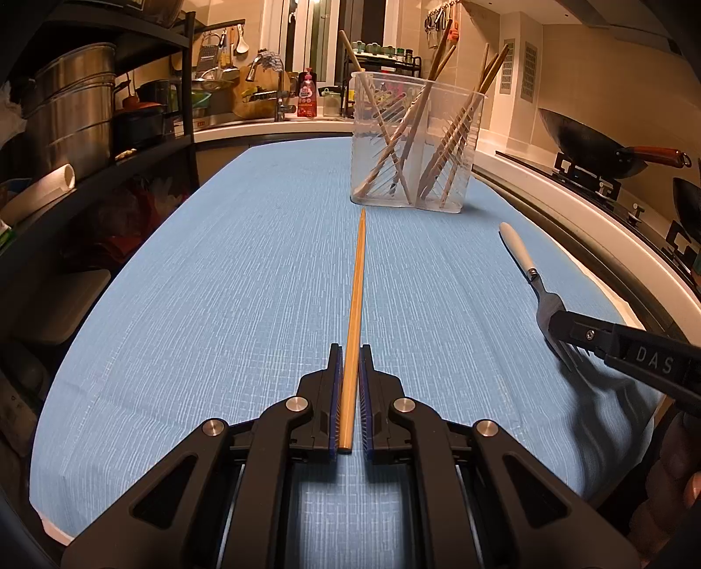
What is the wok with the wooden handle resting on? The gas stove.
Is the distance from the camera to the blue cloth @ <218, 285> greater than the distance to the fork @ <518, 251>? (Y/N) N
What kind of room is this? It is a kitchen.
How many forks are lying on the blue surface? There is one fork.
